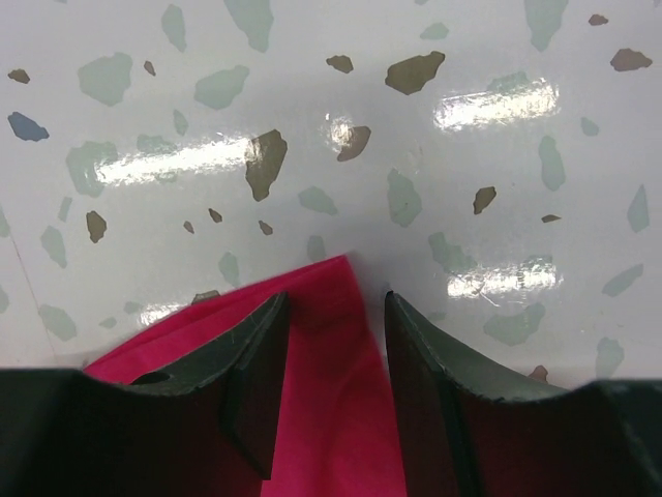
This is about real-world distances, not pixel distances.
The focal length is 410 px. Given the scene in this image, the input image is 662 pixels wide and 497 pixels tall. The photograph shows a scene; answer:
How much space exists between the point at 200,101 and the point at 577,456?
14.4 centimetres

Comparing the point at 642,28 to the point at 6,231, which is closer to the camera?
the point at 642,28

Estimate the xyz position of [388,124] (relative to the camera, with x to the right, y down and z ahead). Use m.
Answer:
(0.016, -0.043, 0.135)

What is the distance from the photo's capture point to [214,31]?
0.134m

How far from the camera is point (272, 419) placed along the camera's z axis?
114 millimetres

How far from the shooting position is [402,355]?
10.9 centimetres

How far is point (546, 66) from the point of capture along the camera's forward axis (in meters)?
0.125

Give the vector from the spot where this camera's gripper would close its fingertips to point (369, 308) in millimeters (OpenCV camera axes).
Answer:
(13, 2, 5)

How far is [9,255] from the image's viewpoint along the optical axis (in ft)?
0.546

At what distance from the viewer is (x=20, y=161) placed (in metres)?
0.154

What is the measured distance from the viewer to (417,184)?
0.140 meters

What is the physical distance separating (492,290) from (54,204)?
0.171 meters

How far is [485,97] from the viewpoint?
0.426ft

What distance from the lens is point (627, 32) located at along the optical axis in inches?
4.74

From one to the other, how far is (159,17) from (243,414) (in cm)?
13.0

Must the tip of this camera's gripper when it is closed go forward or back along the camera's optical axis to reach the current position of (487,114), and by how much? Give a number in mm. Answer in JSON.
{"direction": "back", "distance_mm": 18}

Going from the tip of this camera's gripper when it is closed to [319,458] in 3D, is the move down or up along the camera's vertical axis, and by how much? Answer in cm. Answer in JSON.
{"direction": "down", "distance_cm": 6.6}

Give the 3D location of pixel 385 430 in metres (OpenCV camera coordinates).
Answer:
(0.018, 0.070, 0.162)

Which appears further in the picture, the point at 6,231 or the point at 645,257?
the point at 6,231

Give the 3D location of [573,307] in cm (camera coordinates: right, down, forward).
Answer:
(8.4, 1.9, 14.5)

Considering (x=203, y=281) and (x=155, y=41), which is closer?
(x=155, y=41)

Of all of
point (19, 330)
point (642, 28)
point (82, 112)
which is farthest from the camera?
point (19, 330)

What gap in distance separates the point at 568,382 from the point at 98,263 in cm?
19.0

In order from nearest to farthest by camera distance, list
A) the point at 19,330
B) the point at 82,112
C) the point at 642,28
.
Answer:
the point at 642,28, the point at 82,112, the point at 19,330

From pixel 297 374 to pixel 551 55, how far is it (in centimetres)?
14.1

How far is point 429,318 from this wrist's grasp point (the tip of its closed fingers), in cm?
3.6

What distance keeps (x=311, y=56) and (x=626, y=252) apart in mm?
125
